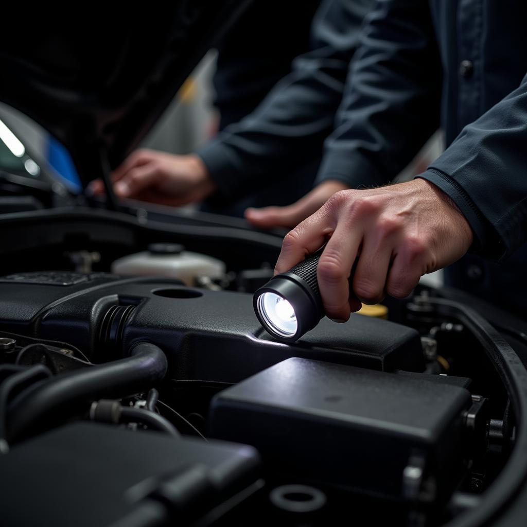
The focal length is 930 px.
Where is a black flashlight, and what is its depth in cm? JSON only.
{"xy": [291, 301], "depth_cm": 74.1}
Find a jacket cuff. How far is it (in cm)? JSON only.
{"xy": [469, 213], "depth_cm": 81.3}
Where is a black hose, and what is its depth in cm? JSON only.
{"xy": [85, 389], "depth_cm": 65.5}
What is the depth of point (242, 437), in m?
0.639
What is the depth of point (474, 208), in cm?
81.5
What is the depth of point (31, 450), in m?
0.572
